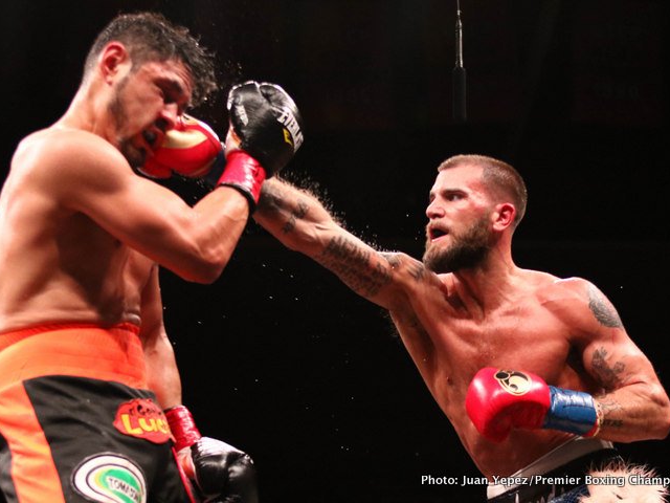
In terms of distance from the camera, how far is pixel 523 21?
174 inches

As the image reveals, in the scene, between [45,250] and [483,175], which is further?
[483,175]

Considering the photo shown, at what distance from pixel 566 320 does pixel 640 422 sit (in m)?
0.33

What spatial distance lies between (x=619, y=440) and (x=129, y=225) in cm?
139

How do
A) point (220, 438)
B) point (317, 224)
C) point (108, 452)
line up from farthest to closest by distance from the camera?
point (220, 438)
point (317, 224)
point (108, 452)

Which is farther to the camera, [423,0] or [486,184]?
[423,0]

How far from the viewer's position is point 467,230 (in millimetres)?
2419

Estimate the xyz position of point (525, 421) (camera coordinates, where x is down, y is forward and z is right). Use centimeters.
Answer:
(39, 198, 44)

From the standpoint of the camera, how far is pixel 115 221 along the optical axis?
1366mm

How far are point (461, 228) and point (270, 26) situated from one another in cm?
224

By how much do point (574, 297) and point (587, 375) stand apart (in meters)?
0.21

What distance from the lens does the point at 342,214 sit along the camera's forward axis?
4250 millimetres

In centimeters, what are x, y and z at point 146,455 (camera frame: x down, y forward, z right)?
(32, 137, -30)

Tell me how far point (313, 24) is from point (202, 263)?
318 centimetres

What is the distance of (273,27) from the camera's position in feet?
14.0

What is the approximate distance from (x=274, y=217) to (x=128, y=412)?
0.90m

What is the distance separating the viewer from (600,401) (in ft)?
6.84

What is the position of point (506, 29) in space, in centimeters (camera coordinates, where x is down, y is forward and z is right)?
(-114, 443, 88)

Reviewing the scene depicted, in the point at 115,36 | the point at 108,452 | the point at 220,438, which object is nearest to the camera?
the point at 108,452

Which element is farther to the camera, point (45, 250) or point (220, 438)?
point (220, 438)

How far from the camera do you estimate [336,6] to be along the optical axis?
14.5ft

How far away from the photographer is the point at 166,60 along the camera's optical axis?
5.18 ft

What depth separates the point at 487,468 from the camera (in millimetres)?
2276
